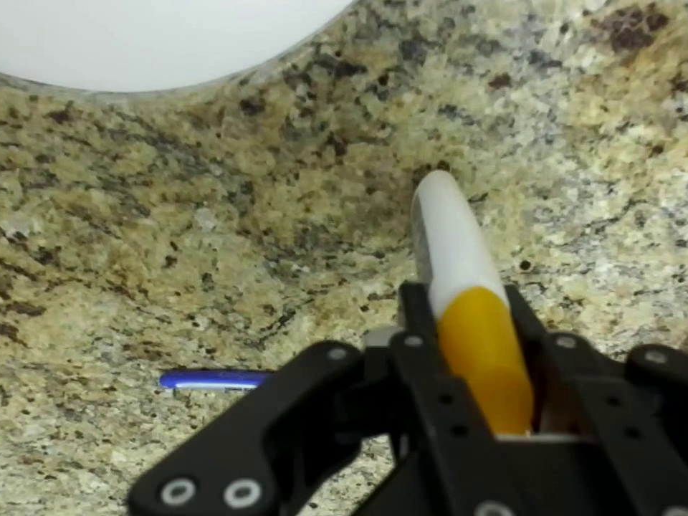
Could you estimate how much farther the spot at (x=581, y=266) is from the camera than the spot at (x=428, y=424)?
6.1 inches more distance.
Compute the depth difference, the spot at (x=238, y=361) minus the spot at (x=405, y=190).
Just about 2.4 inches.
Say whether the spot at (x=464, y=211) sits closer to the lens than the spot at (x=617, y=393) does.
No.
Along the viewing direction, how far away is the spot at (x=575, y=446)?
3.7 inches or so.
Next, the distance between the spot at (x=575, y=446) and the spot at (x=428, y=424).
Straight line: 1.1 inches.
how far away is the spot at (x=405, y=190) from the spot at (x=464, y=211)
That's roughly 1.8 inches.
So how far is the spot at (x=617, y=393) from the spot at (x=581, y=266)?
Best guess: 6.3 inches.
